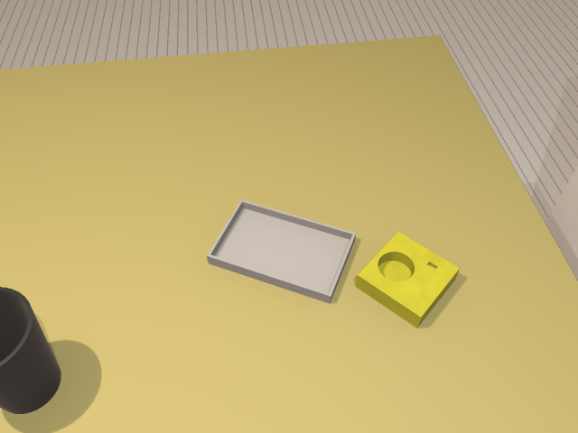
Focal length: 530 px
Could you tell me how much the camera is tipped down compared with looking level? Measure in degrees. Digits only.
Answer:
50
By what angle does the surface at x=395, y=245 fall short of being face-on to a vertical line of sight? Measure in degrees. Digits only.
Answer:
0
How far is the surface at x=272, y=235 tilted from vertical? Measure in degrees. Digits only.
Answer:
90
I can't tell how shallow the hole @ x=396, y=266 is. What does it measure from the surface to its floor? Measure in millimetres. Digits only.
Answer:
14
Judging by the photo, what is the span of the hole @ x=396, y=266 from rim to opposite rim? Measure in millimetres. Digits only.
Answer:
33
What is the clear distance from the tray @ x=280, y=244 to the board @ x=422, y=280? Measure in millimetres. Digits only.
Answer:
16
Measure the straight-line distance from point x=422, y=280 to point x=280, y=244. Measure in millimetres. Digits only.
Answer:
139
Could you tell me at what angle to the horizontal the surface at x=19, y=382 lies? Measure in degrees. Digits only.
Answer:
83
